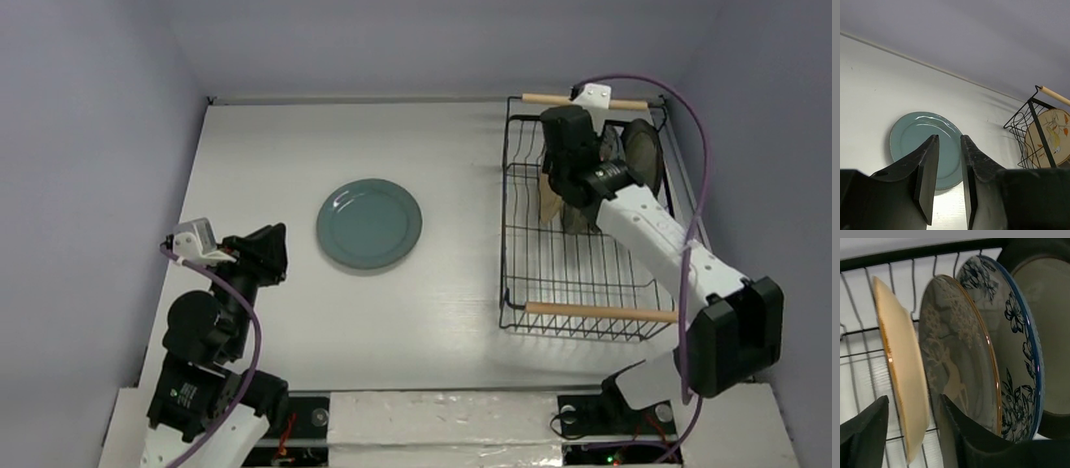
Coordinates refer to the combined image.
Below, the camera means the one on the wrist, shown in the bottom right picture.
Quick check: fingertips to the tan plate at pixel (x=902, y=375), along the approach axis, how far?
0.9 in in the pointing direction.
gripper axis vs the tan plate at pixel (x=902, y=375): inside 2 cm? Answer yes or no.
yes
